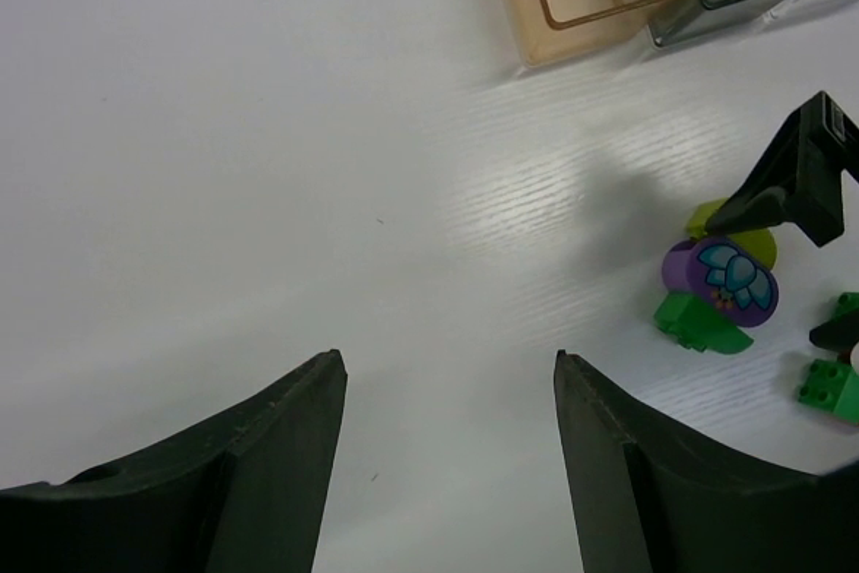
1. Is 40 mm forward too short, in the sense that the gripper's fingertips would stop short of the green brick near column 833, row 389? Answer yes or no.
yes
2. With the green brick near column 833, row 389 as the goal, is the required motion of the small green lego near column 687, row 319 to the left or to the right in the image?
right
